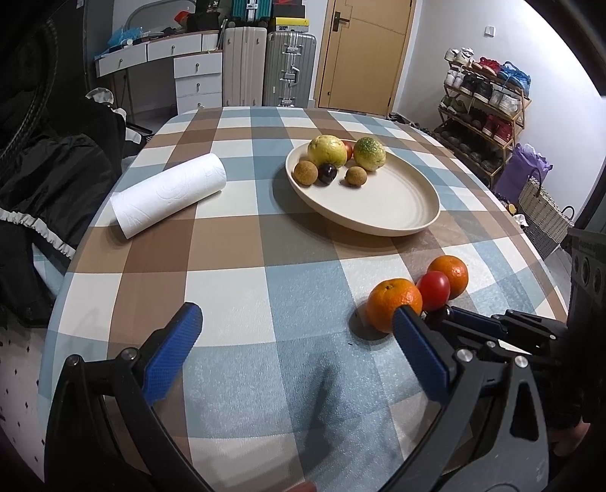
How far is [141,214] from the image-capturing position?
192mm

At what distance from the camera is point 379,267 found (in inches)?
8.55

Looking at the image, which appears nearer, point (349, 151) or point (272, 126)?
point (349, 151)

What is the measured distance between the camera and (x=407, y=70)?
6.855ft

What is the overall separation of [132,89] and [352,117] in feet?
7.71

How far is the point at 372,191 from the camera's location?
11.87 inches

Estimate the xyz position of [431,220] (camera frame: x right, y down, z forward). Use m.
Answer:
(0.158, -0.022, 0.240)

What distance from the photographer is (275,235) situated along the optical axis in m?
0.23

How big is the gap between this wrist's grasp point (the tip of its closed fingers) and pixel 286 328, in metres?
0.05

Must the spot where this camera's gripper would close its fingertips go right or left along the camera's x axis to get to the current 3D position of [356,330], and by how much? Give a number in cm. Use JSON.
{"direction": "right", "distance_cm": 4.7}

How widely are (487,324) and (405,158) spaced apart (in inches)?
14.61

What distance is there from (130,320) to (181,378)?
0.07 meters

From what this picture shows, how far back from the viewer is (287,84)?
1587 millimetres

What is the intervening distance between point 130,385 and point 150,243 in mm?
191

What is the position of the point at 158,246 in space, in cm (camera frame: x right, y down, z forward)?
(-13.7, 0.8, 20.3)

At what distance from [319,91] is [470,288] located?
8.697ft

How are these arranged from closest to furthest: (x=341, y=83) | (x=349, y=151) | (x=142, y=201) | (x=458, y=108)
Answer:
(x=142, y=201), (x=349, y=151), (x=458, y=108), (x=341, y=83)

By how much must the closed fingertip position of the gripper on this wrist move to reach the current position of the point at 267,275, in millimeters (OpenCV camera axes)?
(-25, -4, 67)

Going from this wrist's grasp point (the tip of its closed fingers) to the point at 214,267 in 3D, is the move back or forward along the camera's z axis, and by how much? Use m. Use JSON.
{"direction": "forward", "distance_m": 0.066}

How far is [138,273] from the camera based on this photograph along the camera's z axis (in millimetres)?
179

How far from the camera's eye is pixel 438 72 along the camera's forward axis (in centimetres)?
165.5

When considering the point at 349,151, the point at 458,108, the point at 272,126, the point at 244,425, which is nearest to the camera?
the point at 244,425

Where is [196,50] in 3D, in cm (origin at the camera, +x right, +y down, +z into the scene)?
(-75.6, -141.1, 119.2)

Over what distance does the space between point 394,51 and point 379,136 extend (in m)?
2.58

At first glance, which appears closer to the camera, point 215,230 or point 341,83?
point 215,230

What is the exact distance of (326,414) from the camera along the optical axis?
0.12m

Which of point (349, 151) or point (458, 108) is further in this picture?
point (458, 108)
